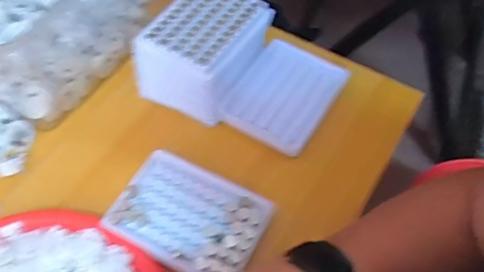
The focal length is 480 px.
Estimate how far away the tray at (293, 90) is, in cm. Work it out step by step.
Opposite edges: (310, 53), (254, 138)
Physical size ≈ 11.1 cm
Size in pixels = √((310 - 254)² + (138 - 53)²) = 102 px
Distance from the camera = focal length · physical size / size in pixels = 480 · 11.1 / 102 = 52.2 cm
